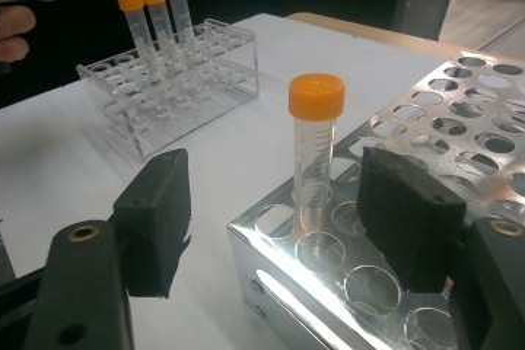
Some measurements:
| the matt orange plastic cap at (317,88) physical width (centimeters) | 2 |
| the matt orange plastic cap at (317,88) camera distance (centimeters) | 12 |
